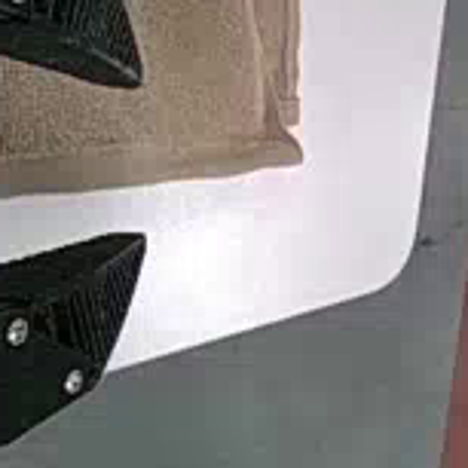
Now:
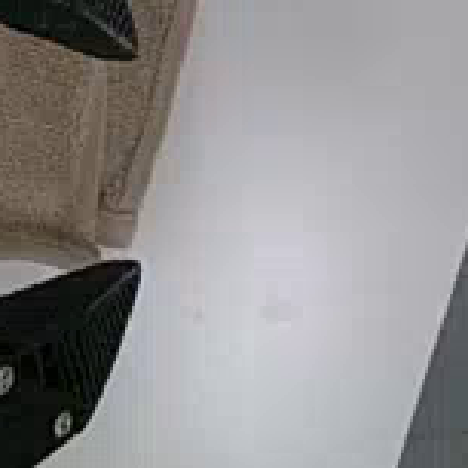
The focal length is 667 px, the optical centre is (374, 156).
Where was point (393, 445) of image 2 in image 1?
[414, 139]
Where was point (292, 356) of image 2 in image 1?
[330, 48]
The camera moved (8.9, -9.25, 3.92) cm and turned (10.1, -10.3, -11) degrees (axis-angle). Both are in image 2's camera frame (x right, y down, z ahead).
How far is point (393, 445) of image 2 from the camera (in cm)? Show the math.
Same point in image 1: (414, 139)
Lens distortion: small
With the camera's turn undone = (414, 139) rotated by (-10.1, 10.3, 11) degrees = (529, 278)
Parallax in y = 278 - 445 = -167 px
Pixels from centre = 278 - 156 = 122 px
Depth = (focal length * move down - pixels from centre * move ahead) / parallax = (667 * (-9.25) - 122 * 3.92) / (-167) = (-6169.75 - 478.24) / (-167) = -6647.99 / (-167) = 39.8 cm
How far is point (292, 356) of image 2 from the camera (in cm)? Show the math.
Same point in image 1: (330, 48)
Lens distortion: small
With the camera's turn undone = (330, 48) rotated by (-10.1, 10.3, 11) degrees = (460, 171)
Parallax in y = 171 - 356 = -185 px
Pixels from centre = 171 - 156 = 15 px
Depth = (focal length * move down - pixels from centre * move ahead) / parallax = (667 * (-9.25) - 15 * 3.92) / (-185) = (-6169.75 - 58.8) / (-185) = -6228.55 / (-185) = 33.7 cm
